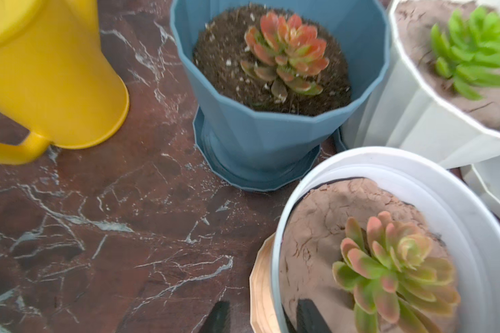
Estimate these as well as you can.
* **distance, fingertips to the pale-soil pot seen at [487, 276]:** 125 millimeters.
